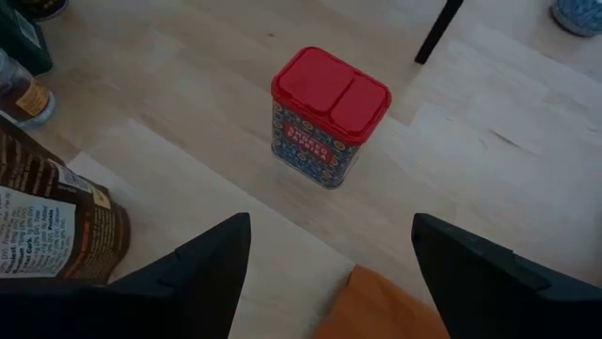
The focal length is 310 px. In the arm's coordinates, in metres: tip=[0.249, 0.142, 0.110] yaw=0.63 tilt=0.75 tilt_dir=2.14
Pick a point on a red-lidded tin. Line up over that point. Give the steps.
Red-lidded tin: pixel (331, 100)
Where the gripper would land: (309, 259)
Error right in the image ≈ 0.008 m
Error up in the image ≈ 0.082 m
Image right, in the arm's axes = (cos(yaw), sin(yaw)) = (cos(0.63), sin(0.63)) = (0.808, 0.589)
Image up, in the arm's axes = (-sin(yaw), cos(yaw)) = (-0.589, 0.808)
Move = error right · image right + error up · image up = 0.008 · (0.808, 0.589) + 0.082 · (-0.589, 0.808) = (-0.042, 0.071) m
Goal = tip + move = (0.249, 0.142) + (-0.042, 0.071) = (0.207, 0.213) m
Length of the move = √((-0.042)² + 0.071²) = 0.082 m
Lined up before the move (within 0.02 m)? 0.082 ≥ 0.02, so no
